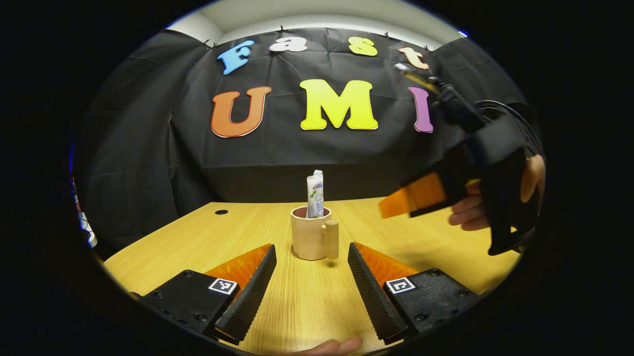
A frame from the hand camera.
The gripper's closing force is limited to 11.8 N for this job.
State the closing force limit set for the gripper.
11.8 N

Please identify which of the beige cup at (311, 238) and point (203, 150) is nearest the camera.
beige cup at (311, 238)

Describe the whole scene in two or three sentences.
A light wooden table holds a beige mug with a white tube sticking out of it, and the black-and-orange jaws of a gripper reach in from the bottom. On the right, a hand holds another black device with an orange tip. Behind the table, a black cloth backdrop carries colourful letters spelling "Fast UMI".

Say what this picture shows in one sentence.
A fisheye view from a gripper shows a beige mug with a white tube standing in it on a wooden table, with colourful letters on a black backdrop behind.

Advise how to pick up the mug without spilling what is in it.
Grip it gently by the handle or around its sides and keep it upright.

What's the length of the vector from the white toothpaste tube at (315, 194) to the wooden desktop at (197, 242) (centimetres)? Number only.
31.1

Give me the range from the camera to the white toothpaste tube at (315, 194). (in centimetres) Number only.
25.0

